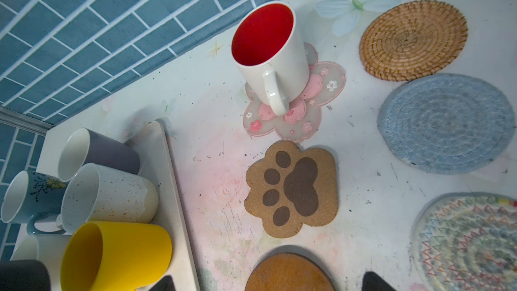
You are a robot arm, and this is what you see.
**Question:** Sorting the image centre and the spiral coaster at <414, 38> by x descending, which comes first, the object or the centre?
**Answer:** The object

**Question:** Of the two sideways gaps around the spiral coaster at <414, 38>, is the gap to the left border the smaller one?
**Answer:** No

